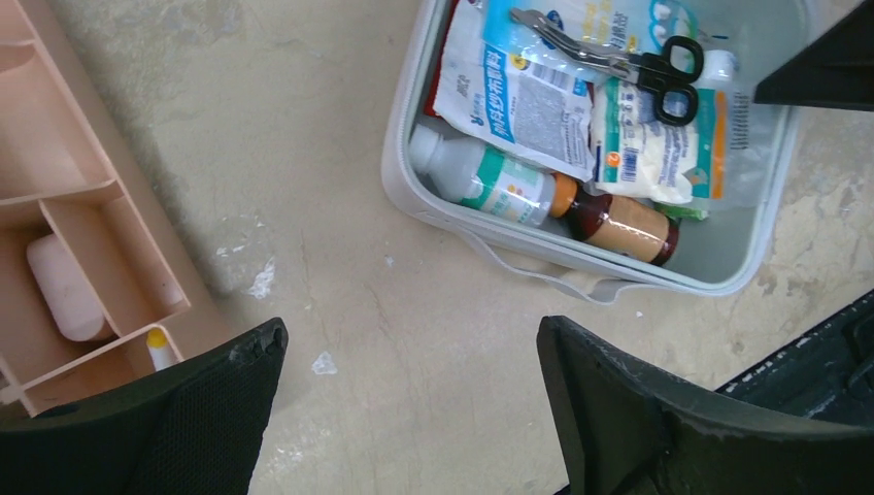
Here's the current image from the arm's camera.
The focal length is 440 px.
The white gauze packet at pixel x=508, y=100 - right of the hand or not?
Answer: Yes.
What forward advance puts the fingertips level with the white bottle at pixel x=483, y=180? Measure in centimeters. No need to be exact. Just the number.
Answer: 13
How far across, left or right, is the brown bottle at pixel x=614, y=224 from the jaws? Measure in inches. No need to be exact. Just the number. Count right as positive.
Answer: 5
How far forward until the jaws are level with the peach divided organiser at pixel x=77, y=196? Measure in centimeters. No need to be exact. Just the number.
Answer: 9
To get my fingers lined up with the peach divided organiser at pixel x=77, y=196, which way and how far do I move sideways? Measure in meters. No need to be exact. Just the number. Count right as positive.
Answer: -0.18
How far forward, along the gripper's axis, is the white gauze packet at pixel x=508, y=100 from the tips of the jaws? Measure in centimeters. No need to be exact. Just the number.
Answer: 18
